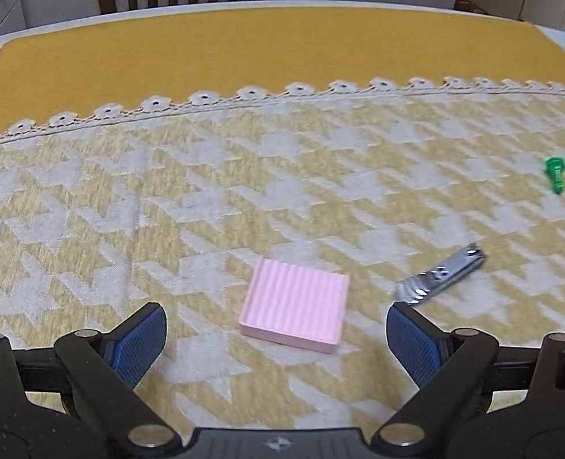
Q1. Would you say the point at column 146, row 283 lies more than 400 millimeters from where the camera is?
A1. No

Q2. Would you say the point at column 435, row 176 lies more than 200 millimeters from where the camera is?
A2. Yes

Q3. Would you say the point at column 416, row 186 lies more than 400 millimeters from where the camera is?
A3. No

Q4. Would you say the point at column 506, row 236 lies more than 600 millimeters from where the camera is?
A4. No

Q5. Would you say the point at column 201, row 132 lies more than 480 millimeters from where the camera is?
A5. No

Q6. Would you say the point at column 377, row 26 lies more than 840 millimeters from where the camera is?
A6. No

